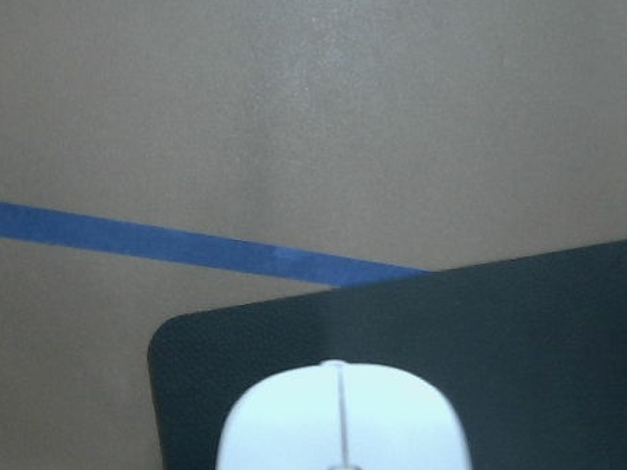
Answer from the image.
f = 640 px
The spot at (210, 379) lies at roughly 0.19m from the camera.
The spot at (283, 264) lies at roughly 0.21m from the camera.
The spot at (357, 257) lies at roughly 0.22m from the camera.
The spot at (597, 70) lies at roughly 0.26m from the camera.
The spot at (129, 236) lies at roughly 0.19m from the camera.
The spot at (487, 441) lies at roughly 0.22m from the camera.
